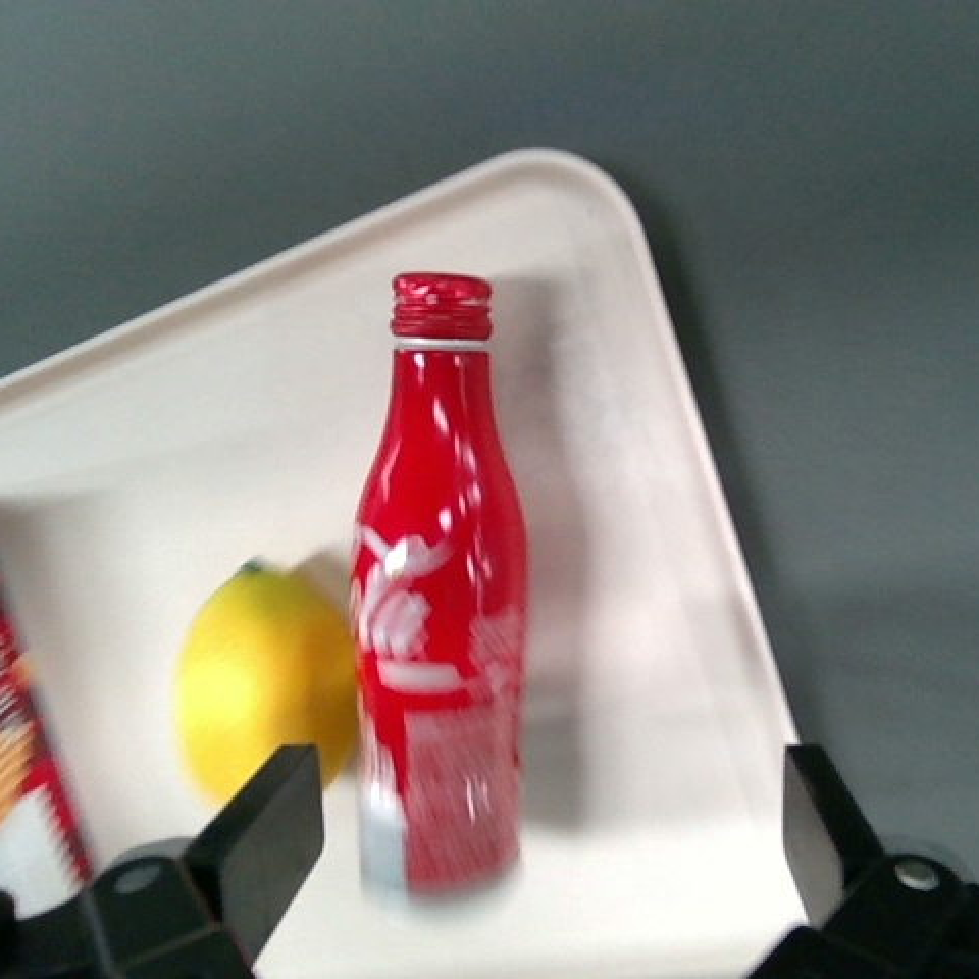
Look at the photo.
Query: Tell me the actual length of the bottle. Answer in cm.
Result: About 17.6 centimetres
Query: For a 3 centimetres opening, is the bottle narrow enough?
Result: Nope
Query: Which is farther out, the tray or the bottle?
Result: The tray
